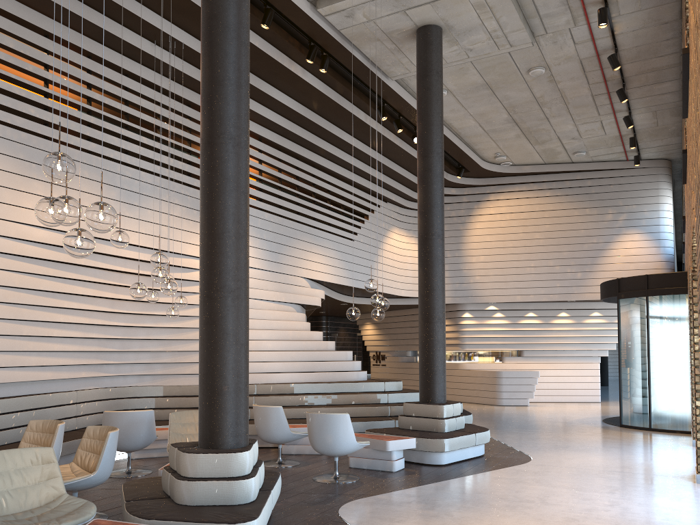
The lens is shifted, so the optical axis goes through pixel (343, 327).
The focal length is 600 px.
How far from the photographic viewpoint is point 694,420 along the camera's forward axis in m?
8.93

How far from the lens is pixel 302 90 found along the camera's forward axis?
10.0 metres

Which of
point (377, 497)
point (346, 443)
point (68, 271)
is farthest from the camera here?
point (68, 271)

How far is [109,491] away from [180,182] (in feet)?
15.8

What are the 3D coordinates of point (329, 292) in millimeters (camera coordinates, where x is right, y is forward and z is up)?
(-319, 13870, 816)

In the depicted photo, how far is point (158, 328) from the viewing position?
9.11 metres

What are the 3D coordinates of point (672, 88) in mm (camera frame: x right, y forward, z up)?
(5936, 10864, 4311)

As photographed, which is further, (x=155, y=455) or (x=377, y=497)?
(x=155, y=455)

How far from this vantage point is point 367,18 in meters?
8.31

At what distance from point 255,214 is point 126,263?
2.91 meters

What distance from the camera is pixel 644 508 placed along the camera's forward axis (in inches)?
213

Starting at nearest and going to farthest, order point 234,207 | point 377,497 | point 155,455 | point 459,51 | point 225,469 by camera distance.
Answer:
point 225,469, point 234,207, point 377,497, point 155,455, point 459,51

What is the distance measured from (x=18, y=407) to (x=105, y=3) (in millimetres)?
4897

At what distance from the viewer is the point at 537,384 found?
15.6m

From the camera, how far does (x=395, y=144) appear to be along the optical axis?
12664mm

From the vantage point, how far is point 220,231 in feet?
14.6

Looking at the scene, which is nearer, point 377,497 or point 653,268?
point 377,497

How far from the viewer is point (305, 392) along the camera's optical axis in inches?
388

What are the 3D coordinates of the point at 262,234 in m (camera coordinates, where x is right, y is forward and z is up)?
(-1.43, 10.66, 1.66)

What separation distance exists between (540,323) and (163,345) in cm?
1102

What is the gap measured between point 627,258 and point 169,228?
11.4 metres

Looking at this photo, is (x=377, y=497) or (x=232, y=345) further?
(x=377, y=497)

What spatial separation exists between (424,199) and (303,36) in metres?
3.06
